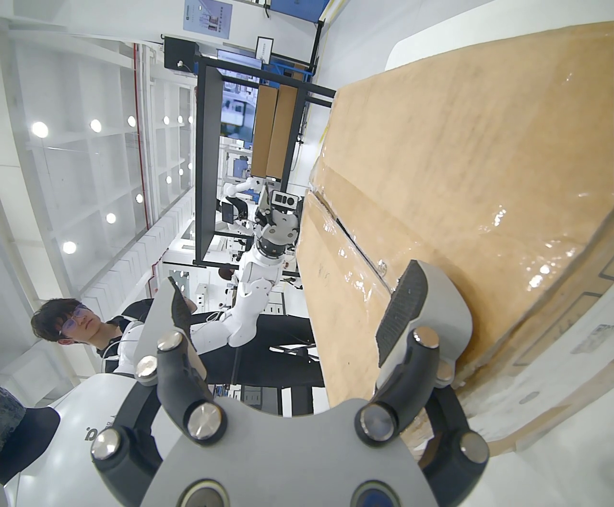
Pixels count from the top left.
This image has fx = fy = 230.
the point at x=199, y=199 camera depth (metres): 0.908
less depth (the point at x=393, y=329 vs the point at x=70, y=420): point at x=393, y=329
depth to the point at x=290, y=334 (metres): 1.021
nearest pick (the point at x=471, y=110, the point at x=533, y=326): point at x=533, y=326
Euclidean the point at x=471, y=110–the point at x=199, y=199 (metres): 0.958
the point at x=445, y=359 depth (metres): 0.077
